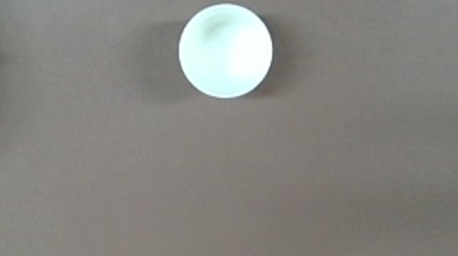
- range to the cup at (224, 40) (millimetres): 564
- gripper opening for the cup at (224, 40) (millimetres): 76
